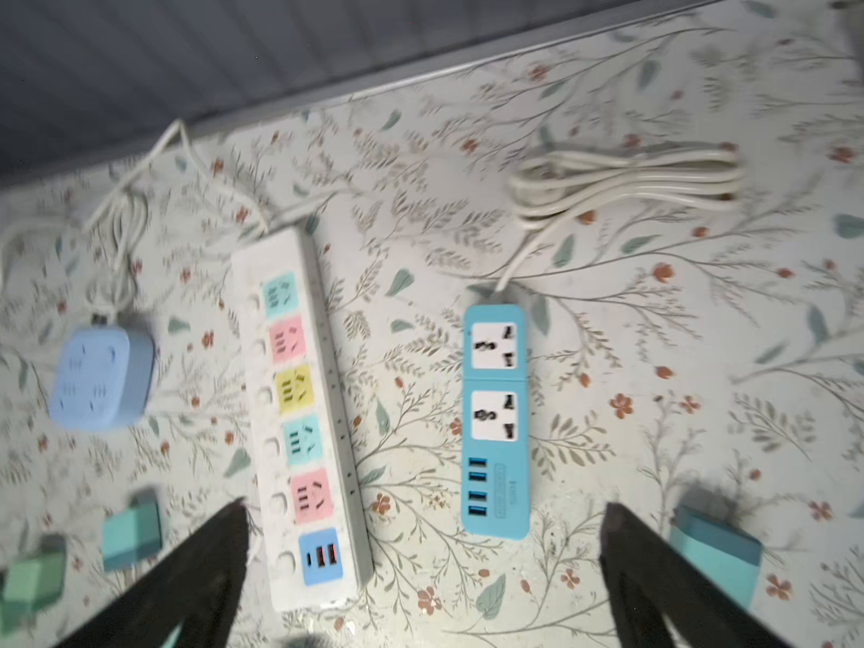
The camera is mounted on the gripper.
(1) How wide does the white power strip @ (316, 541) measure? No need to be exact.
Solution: roughly 84 millimetres
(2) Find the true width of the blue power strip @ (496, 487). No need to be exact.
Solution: roughly 48 millimetres
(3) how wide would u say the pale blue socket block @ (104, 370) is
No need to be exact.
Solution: roughly 102 millimetres
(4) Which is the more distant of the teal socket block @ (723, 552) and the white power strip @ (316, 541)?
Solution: the white power strip
